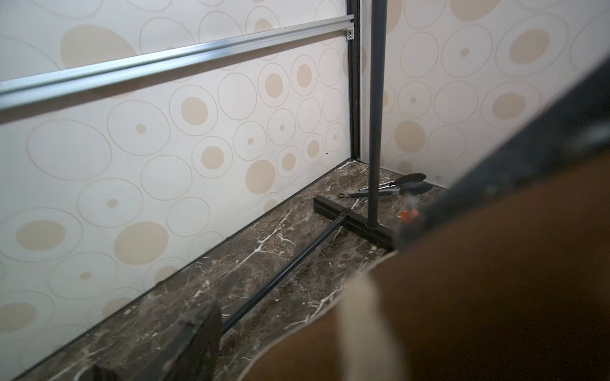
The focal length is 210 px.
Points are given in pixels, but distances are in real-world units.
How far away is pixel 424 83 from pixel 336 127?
0.30 metres

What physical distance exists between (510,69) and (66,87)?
85.4 cm

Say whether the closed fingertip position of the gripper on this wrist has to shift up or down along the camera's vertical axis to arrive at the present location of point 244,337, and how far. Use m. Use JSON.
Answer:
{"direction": "down", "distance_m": 0.203}

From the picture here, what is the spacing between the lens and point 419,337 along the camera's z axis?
58mm

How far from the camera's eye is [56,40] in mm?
330

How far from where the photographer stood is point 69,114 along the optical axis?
14.32 inches

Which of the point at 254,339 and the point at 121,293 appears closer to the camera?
the point at 254,339

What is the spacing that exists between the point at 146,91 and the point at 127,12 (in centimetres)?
11.9

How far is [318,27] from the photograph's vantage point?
1.976 feet

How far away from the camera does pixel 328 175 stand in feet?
2.60

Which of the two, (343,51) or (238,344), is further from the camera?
(343,51)

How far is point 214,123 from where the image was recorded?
525 mm

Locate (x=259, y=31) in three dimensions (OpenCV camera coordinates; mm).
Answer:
(-105, -362, 519)

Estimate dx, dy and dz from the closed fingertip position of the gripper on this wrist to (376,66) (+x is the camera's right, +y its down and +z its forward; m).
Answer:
(0.120, -0.236, 0.247)

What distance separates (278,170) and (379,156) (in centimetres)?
36.5

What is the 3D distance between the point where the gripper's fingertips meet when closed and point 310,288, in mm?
380

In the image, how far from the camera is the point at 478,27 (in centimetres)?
48.2

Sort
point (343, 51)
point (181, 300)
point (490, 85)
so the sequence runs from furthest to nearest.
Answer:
1. point (343, 51)
2. point (490, 85)
3. point (181, 300)

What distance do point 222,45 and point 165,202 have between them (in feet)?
1.18

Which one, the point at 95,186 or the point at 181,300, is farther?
the point at 181,300

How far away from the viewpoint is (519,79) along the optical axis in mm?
473

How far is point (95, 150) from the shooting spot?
401mm

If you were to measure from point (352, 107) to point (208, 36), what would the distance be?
0.53 meters

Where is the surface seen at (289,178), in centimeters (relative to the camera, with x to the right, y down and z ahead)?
(-4.4, -3.8, 74.0)

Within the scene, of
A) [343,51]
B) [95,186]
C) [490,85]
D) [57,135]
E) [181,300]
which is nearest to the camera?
[57,135]

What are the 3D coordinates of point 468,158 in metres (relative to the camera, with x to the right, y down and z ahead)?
(0.481, -0.084, 0.616)

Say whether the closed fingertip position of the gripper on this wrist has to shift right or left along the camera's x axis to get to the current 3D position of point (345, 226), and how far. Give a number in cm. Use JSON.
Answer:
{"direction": "right", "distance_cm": 11.4}
